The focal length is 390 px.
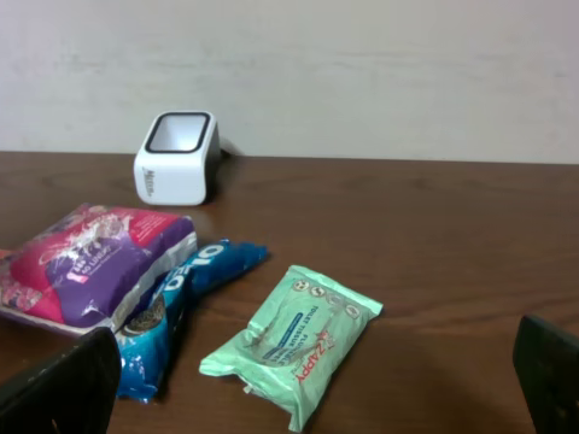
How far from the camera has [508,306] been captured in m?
0.326

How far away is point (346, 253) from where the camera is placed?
1.315 feet

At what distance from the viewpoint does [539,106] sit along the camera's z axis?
1.720 ft

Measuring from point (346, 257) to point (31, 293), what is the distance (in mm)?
267

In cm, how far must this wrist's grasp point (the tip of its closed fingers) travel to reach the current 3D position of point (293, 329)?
18.8

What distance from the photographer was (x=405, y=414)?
0.251 meters

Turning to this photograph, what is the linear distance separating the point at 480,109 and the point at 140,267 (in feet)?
1.600

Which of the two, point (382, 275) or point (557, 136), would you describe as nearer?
point (382, 275)

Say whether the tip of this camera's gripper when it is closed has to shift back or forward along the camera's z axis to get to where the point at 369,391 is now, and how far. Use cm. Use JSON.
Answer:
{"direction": "forward", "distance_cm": 17.2}

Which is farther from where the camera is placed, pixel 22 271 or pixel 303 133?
pixel 303 133

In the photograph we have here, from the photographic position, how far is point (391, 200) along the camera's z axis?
491 mm

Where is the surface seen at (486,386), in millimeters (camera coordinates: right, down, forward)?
(137, 118, 264)

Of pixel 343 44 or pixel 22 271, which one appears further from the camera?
pixel 343 44

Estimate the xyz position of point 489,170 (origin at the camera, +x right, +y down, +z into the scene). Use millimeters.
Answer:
(291, -68, 554)

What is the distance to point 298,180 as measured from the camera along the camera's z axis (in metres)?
0.552

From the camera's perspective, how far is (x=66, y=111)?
0.640 meters

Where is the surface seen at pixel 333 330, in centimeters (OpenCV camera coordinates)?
(3.2, 8.1, 27.7)

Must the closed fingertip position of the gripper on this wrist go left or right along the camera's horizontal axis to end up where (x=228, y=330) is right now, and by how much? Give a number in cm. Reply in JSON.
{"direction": "left", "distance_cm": 5.4}

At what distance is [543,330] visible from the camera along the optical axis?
3.21 inches

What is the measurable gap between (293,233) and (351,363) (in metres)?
0.181

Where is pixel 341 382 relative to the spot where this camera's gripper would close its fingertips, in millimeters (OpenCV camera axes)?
(33, 83, 179)

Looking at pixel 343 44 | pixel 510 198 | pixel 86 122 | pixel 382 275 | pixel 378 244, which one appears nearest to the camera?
pixel 382 275

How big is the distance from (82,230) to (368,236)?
0.277 meters

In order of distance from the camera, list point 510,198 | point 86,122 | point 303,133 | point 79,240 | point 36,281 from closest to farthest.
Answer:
point 36,281
point 79,240
point 510,198
point 303,133
point 86,122

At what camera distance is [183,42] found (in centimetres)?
55.8

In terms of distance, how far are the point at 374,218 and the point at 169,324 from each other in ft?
0.858

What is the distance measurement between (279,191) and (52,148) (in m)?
0.426
